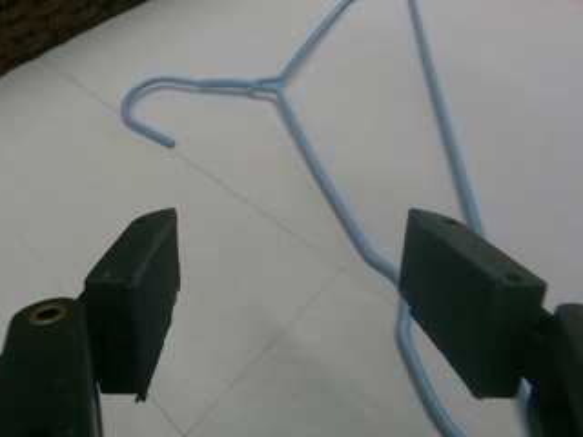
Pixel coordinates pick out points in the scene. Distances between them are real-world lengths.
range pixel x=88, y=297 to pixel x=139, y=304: 0.9cm
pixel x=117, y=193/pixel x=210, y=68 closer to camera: Pixel x=117, y=193
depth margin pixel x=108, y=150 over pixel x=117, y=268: 15.5cm
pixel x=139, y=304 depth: 6.8cm
